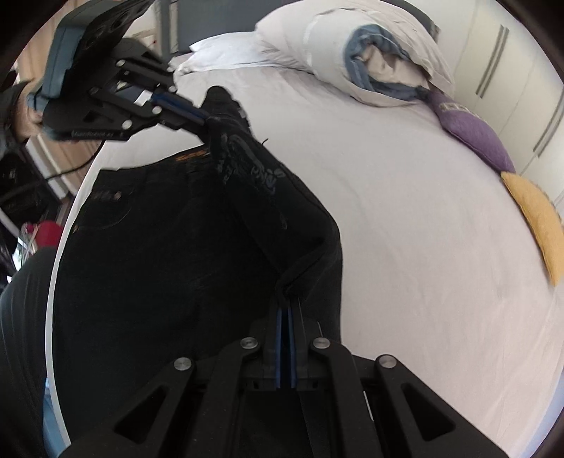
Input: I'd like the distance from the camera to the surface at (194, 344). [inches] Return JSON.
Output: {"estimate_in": 7}
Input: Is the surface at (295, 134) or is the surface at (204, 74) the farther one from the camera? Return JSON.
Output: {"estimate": "surface at (204, 74)"}
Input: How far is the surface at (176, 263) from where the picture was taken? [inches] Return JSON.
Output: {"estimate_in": 8}
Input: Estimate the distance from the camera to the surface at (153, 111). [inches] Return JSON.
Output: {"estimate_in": 5}
